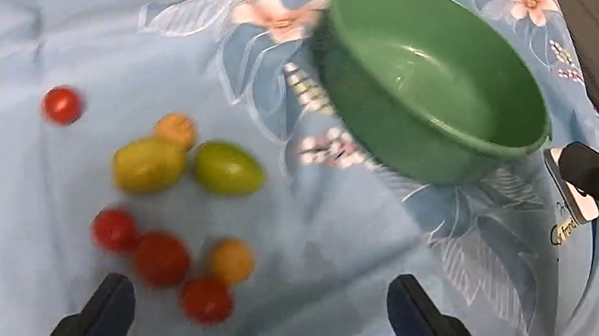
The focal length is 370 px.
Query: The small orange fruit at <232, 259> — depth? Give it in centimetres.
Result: 19
